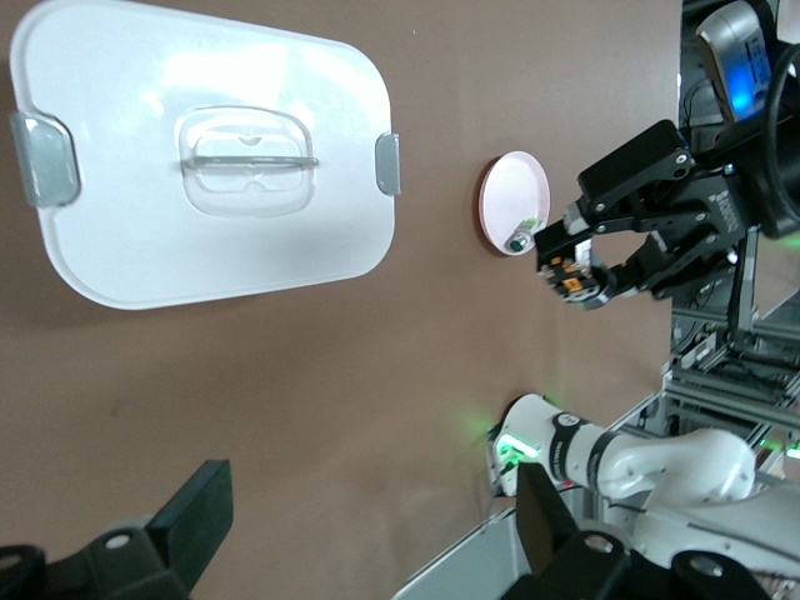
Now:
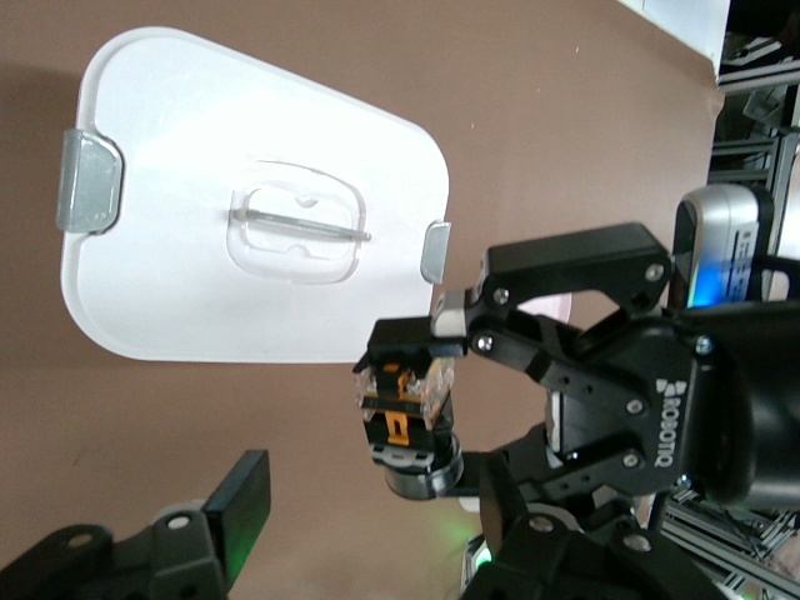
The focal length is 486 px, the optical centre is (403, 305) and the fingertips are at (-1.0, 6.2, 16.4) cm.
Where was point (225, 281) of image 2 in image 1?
[195, 227]
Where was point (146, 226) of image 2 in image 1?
[109, 190]
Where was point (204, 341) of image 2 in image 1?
[191, 284]
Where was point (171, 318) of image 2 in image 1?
[155, 268]
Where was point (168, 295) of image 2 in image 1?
[146, 249]
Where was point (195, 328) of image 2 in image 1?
[179, 273]
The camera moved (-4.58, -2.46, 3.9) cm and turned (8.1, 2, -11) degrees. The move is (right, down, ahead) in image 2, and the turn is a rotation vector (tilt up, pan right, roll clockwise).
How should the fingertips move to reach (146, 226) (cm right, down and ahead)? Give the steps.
In image 1: (109, 190)
Lens distortion: small, but there's too little parallax to triangulate reliably
Estimated depth ≈ 33.7 cm
Right of the camera ≈ -18.0 cm
Down from the camera ≈ -5.5 cm
Offset = (right, down, depth) − fingertips = (-18.0, -5.5, 33.7) − (-1.0, 6.2, 16.4) = (-17.0, -11.7, 17.3) cm
Would closing now pinch that exact spot? no
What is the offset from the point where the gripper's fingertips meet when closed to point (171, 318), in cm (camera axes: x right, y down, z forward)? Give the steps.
In image 1: (155, 268)
Lens distortion: small, but there's too little parallax to triangulate reliably
Estimated depth ≈ 35.7 cm
Right of the camera ≈ -17.2 cm
Down from the camera ≈ 1.0 cm
Offset = (right, down, depth) − fingertips = (-17.2, 1.0, 35.7) − (-1.0, 6.2, 16.4) = (-16.2, -5.2, 19.3) cm
Would closing now pinch that exact spot? no
